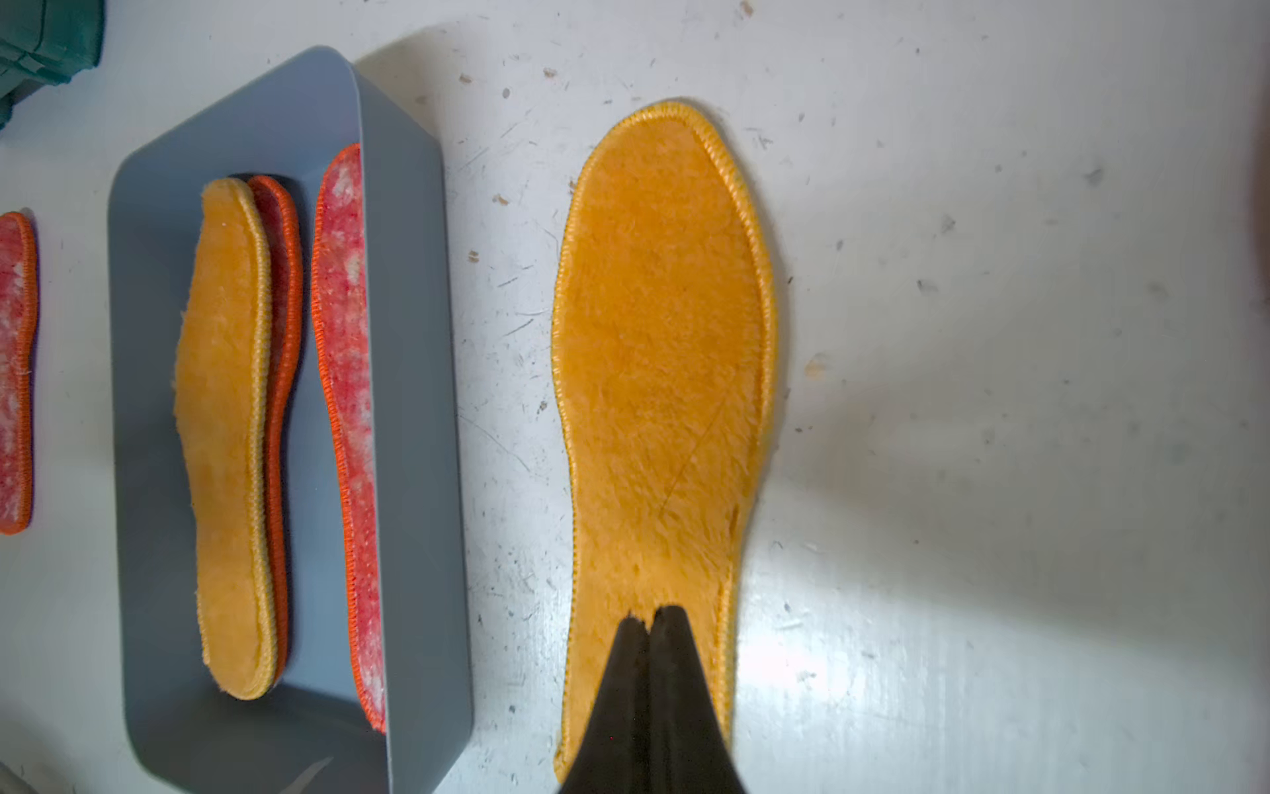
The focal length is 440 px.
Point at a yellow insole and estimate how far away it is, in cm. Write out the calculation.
Pixel: (663, 326)
Edges: (565, 441), (765, 441)
Size in the image = 765 - 565 = 200 px
Real size ≈ 6.8 cm
Depth = focal length · real size / size in the image = 440 · 6.8 / 200 = 15.0 cm
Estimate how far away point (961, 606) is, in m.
0.119
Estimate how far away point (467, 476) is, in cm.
18.2
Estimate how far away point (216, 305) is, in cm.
21.2
